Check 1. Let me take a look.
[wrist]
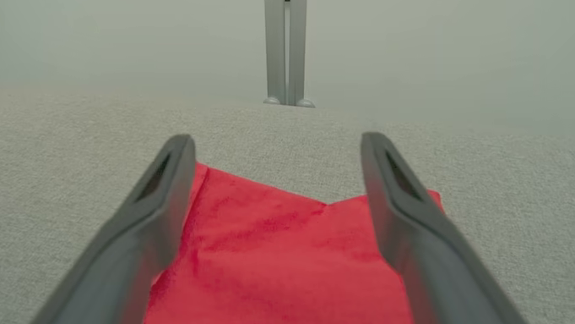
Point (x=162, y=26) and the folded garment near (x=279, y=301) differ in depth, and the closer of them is the folded garment near (x=279, y=301).
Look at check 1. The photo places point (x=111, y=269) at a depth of 0.072 metres.
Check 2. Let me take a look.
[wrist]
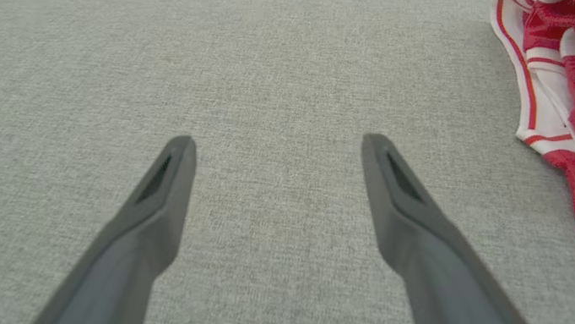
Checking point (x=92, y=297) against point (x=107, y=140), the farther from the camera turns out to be point (x=107, y=140).
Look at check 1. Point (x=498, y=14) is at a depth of 0.688 metres.
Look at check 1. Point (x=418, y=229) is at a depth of 0.082 metres.
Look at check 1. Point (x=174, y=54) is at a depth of 0.859 metres.
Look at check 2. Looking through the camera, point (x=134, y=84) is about 0.251 metres away.
